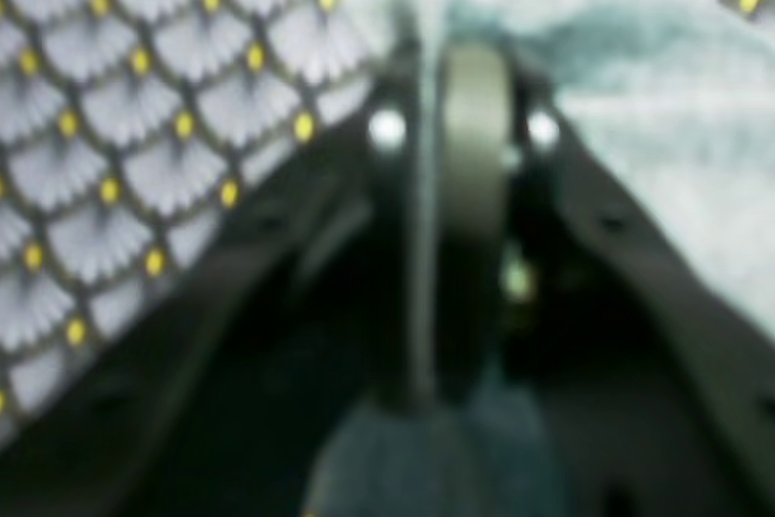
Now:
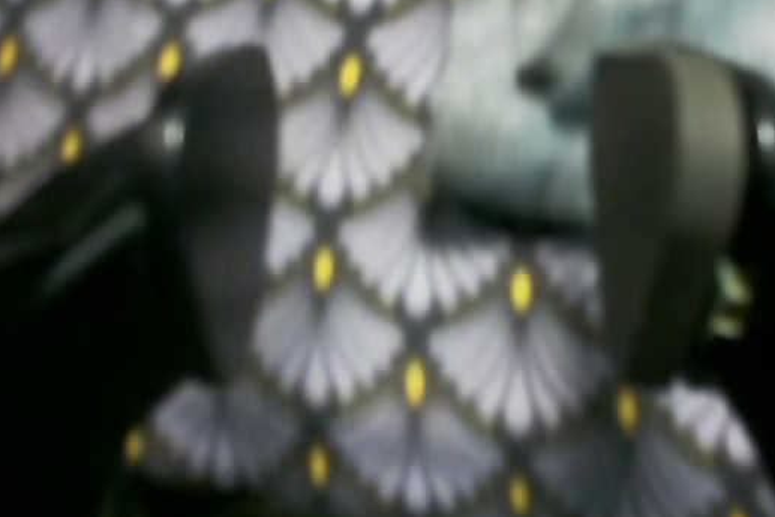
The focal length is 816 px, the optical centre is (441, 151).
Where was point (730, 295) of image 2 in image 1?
on the gripper
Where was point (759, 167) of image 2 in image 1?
on the gripper
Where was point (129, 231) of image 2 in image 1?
on the gripper
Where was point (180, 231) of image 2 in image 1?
on the gripper
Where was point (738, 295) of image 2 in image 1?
on the gripper
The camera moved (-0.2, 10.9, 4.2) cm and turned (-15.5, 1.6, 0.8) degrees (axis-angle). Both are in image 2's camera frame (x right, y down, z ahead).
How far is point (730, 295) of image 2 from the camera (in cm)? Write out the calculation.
Match in image 1: it moves with the camera, so can't triangulate
Depth by eye: about 8.8 cm
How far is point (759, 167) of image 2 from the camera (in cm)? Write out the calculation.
Match in image 1: it moves with the camera, so can't triangulate
Depth by eye: about 8.3 cm
